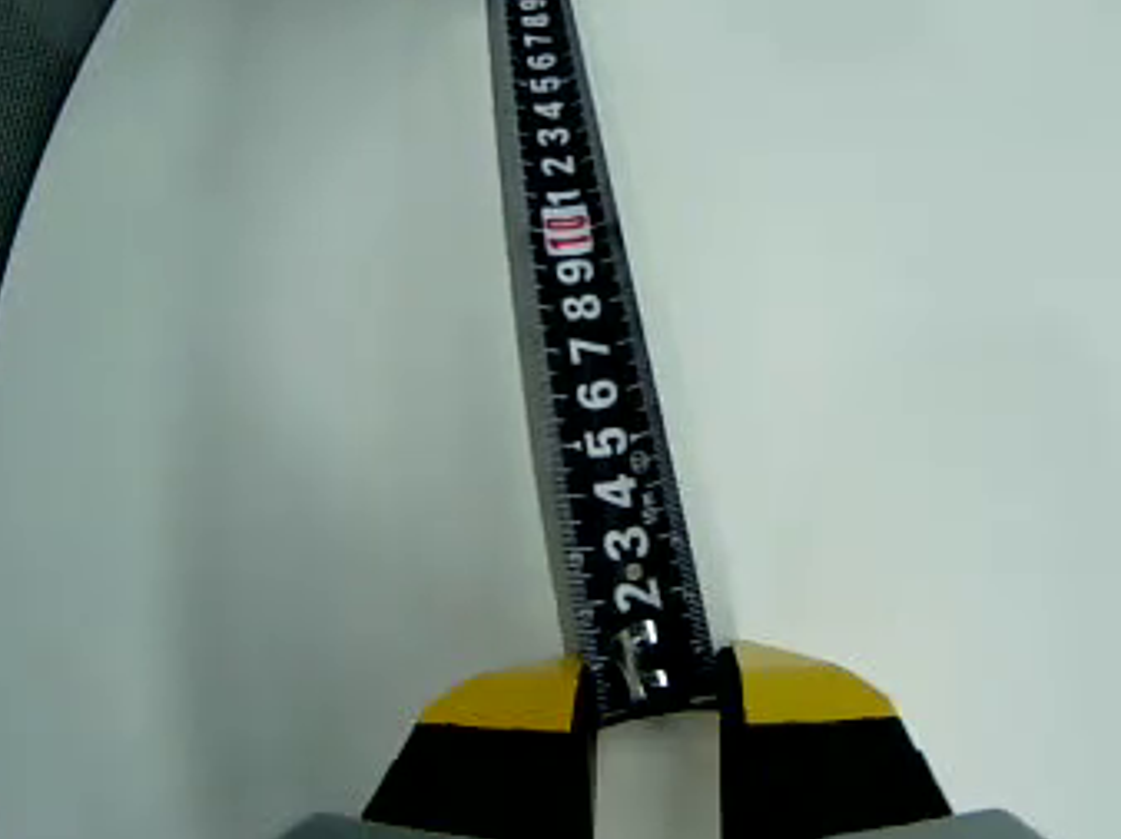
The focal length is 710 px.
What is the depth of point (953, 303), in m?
0.16
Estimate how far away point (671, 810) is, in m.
0.11
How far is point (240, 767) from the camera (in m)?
0.11
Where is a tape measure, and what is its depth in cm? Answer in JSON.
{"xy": [605, 475], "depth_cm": 13.2}
